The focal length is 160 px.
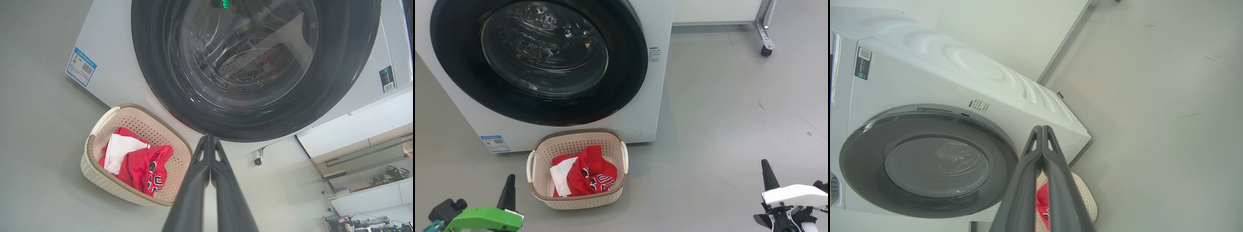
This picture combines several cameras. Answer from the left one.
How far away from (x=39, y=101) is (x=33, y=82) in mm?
45

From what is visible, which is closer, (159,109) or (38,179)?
(38,179)

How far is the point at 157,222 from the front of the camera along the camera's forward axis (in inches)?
20.11

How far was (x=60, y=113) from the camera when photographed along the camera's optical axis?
1.241 ft

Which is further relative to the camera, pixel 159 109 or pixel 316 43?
pixel 159 109

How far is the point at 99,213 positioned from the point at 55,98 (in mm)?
307

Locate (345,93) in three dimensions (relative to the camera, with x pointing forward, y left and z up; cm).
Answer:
(32.3, -29.2, 6.3)

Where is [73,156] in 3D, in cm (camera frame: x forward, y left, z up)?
(37.6, 33.0, -8.1)

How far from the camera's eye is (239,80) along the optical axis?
43.0cm

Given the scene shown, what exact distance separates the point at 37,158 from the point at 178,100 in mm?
338

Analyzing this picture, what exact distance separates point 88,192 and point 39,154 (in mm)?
138

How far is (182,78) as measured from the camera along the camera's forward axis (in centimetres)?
40.3

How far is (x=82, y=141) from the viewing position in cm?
40.0

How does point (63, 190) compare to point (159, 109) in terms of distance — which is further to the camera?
point (159, 109)

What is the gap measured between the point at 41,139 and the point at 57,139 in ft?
0.097

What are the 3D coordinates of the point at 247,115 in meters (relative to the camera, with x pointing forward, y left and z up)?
(0.424, -0.109, 0.022)

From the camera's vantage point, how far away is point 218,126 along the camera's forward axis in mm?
449

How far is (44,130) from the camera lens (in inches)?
13.40

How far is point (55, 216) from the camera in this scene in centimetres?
31.4

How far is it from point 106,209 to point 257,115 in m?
0.470

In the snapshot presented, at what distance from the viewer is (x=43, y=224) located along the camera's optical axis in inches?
11.51
